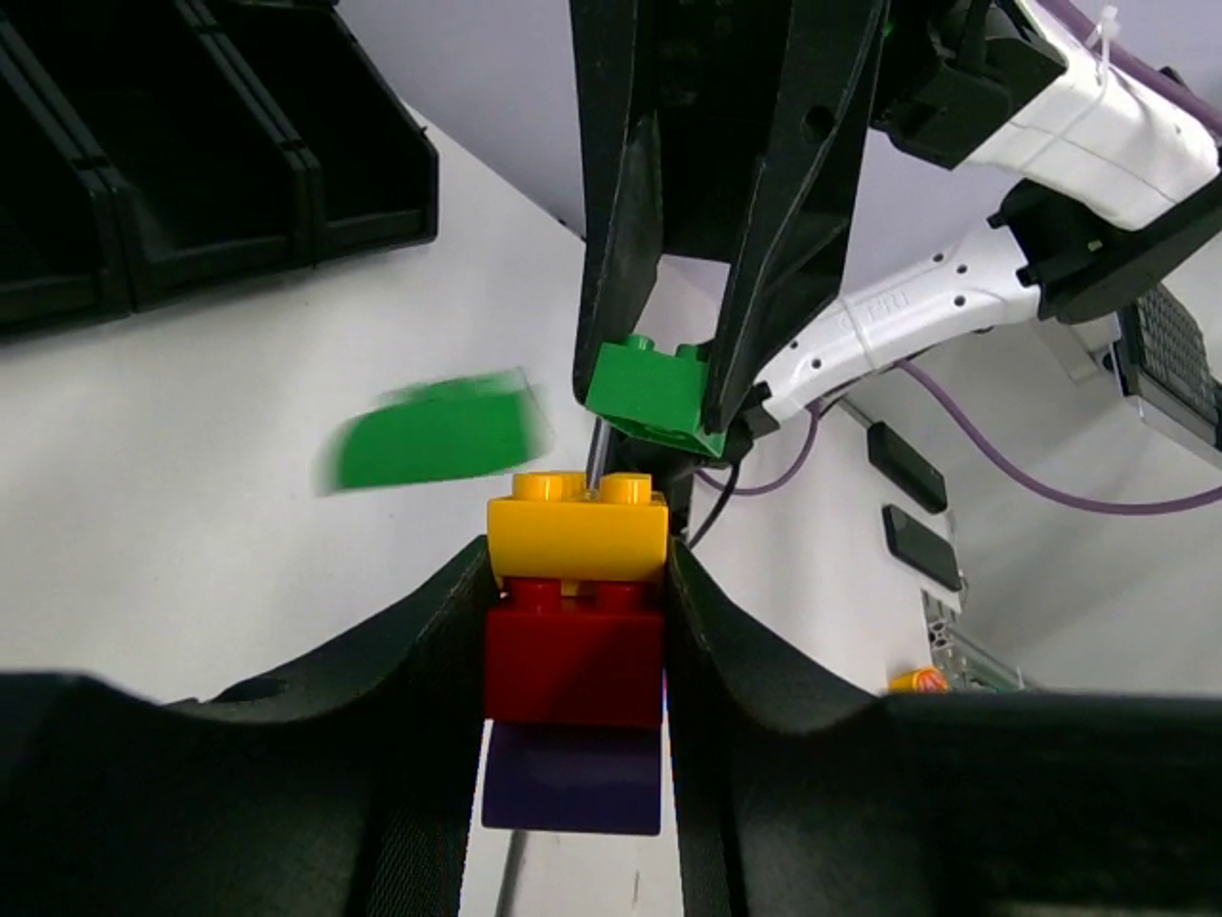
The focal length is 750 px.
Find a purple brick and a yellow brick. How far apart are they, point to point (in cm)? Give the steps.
Purple brick: at (554, 778), depth ~ 12.5 cm
Yellow brick: at (558, 530), depth ~ 13.1 cm
Gap in the image plane ~ 4.1 cm
Depth gap = 13.1 - 12.5 = 0.6 cm
Distance = sqrt(gap in the image plane**2 + depth gap**2) = sqrt(4.1**2 + 0.6**2) = 4.1 cm
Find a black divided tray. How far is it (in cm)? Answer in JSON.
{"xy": [222, 142], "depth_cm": 48.1}
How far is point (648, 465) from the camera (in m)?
0.630
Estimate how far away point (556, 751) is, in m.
0.127
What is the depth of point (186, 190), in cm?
49.1
